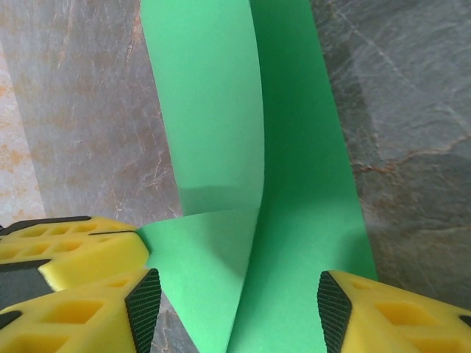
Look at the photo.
Measured against the claw, the green sheet at x=207, y=44 lies left.
The camera is separated from the green sheet at x=207, y=44 by 12.0 centimetres.
